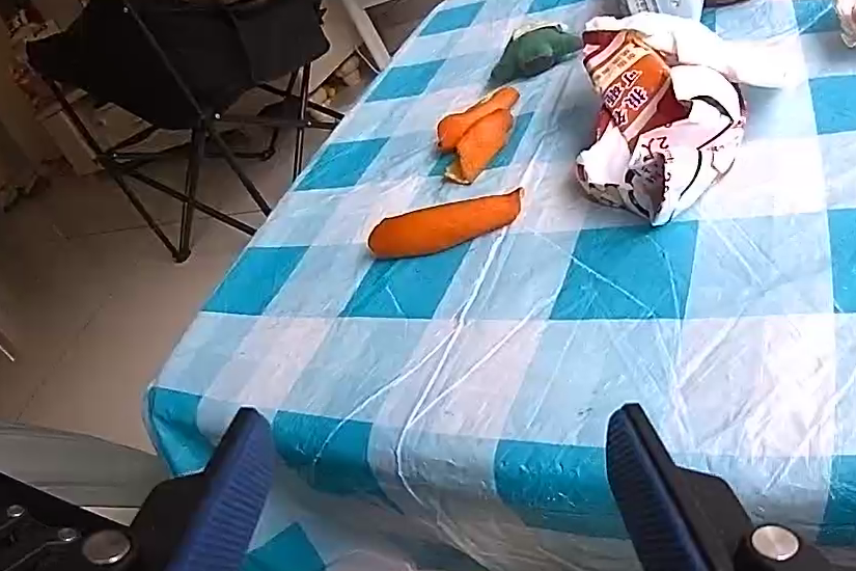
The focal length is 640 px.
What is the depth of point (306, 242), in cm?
37.3
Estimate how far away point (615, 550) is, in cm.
22.0
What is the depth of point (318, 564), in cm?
34.5
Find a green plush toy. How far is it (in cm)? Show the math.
Pixel: (534, 50)
Endpoints: (491, 70), (569, 32)
Size in the image = sqrt((569 - 491)**2 + (70 - 32)**2) = 87 px
Real size ~ 5.8 cm
Distance from the camera = focal length * real size / size in the image = 640 * 5.8 / 87 = 42.7 cm
